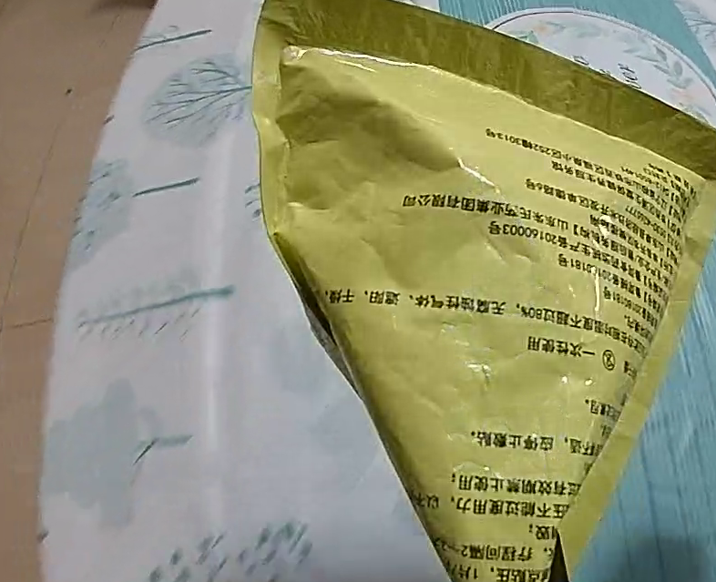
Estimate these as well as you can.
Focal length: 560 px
The camera depth at point <145, 168> is 33.9 cm.
The z-distance from the camera to point <350, 351> is 9.3 cm.
The vector from point <497, 225> to point <437, 84> has a length of 3.5 cm.
The camera is separated from point <437, 84> by 11.1 cm.
